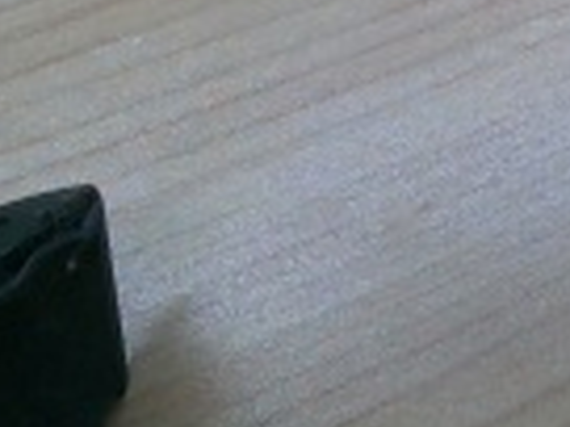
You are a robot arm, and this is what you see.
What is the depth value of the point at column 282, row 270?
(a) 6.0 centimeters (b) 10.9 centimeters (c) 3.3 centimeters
(b) 10.9 centimeters
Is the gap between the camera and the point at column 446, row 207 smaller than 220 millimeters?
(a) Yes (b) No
(a) Yes
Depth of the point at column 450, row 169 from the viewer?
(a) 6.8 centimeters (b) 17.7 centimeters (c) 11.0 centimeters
(c) 11.0 centimeters
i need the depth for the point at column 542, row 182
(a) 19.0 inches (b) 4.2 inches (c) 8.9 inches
(b) 4.2 inches
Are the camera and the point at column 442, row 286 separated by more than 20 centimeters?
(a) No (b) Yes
(a) No
